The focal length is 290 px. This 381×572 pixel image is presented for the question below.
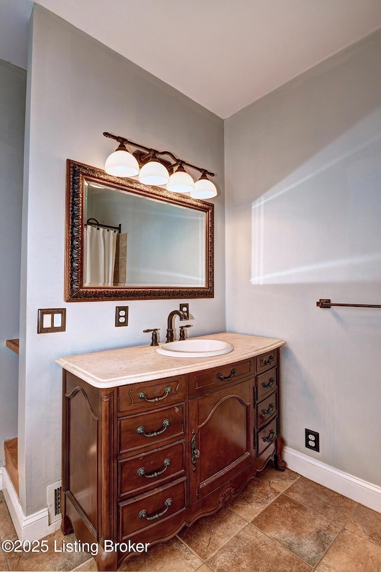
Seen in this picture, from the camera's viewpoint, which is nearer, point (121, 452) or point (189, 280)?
point (121, 452)

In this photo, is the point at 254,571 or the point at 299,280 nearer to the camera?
the point at 254,571

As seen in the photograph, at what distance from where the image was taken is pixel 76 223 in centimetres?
154

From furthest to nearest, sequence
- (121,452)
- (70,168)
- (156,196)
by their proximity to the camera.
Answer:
1. (156,196)
2. (70,168)
3. (121,452)

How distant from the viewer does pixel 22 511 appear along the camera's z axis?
4.60 feet

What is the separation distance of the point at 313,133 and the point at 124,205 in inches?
51.8

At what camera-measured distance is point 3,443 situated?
1754 millimetres

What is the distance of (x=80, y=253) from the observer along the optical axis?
5.08 feet

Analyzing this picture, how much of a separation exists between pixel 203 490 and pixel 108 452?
57 cm

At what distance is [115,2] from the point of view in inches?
57.5

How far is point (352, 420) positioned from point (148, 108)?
232cm

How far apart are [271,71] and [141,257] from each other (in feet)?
4.95

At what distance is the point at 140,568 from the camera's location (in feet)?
4.07

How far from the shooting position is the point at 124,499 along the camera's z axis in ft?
3.75

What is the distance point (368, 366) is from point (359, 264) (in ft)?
1.90

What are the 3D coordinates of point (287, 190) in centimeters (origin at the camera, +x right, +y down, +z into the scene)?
(68, -67, 205)

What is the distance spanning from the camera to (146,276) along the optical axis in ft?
6.21

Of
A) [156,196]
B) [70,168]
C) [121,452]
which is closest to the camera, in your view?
[121,452]

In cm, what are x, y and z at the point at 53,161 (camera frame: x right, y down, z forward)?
(-70, -64, 150)

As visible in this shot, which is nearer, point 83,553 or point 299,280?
point 83,553

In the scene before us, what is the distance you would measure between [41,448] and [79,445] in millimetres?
261

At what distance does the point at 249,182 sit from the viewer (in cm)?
229

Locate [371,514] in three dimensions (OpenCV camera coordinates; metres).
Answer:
(0.97, 1.22, 1.56)
